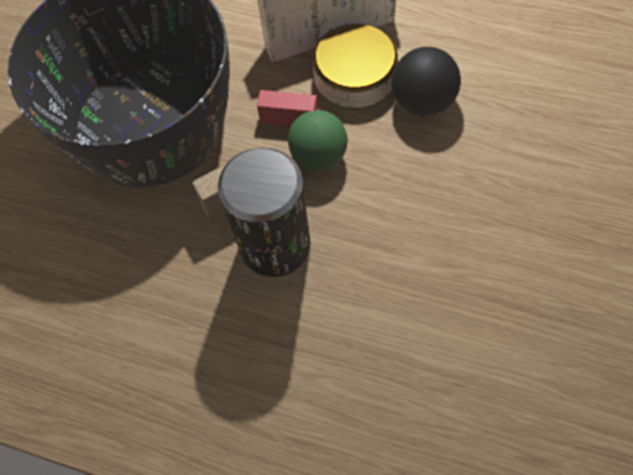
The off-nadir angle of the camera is 25°.
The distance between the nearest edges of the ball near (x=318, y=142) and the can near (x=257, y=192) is 4 centimeters.
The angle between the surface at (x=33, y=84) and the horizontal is 81°.
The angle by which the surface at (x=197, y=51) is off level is 75°.
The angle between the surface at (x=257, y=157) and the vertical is 90°.
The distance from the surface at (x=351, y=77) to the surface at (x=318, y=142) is 9 centimeters.
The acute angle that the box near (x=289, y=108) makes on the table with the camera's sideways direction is 8°.
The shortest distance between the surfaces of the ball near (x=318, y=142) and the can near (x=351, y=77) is 3 centimeters.
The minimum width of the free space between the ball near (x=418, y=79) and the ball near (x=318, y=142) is 6 centimeters.
